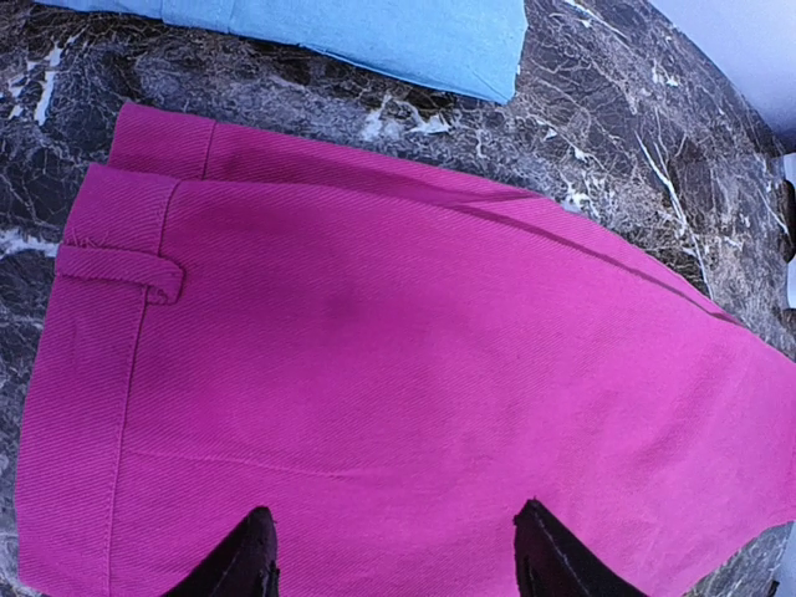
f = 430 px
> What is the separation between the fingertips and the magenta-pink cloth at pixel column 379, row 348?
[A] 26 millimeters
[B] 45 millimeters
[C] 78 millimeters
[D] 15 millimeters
[C]
